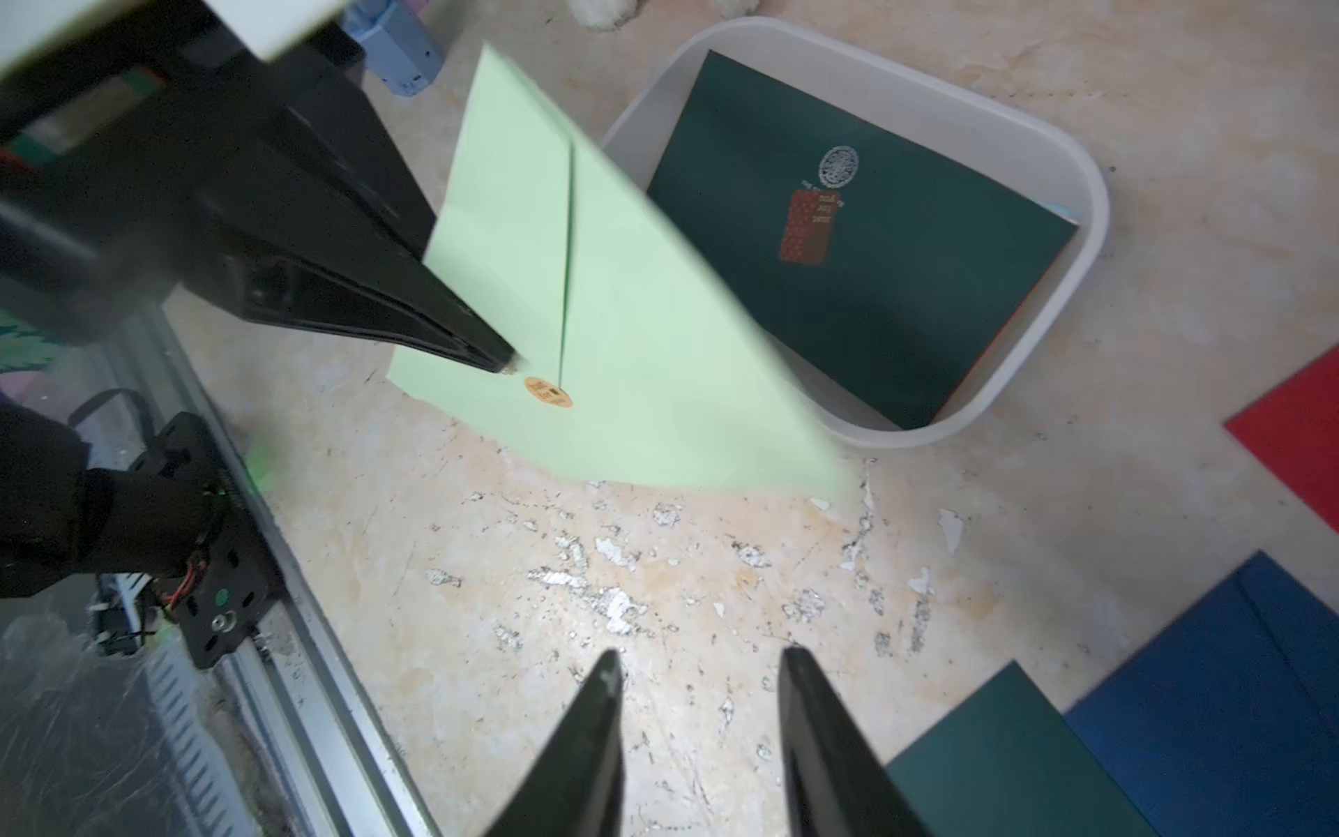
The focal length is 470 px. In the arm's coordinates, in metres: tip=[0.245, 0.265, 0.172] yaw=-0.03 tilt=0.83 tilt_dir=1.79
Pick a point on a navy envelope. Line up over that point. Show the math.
Navy envelope: at (1231, 689)
Where the gripper would land: (769, 622)
Gap right in the image ≈ 0.186 m
Gap up in the image ≈ -0.019 m
Image right, in the arm's axes = (cos(yaw), sin(yaw)) = (cos(-0.03), sin(-0.03)) = (1.000, -0.030)
Image up, in the arm's axes = (-sin(yaw), cos(yaw)) = (0.030, 1.000)
Move = gap right × image right + gap up × image up = 0.186 × (1.000, -0.030) + (-0.019) × (0.030, 1.000) = (0.185, -0.025) m
New position = tip + move = (0.245, 0.265) + (0.185, -0.025) = (0.430, 0.240) m
Length of the move = √(0.185² + (-0.025)²) = 0.187 m
Lined up already (within 0.02 m)? 0.187 ≥ 0.02, so no
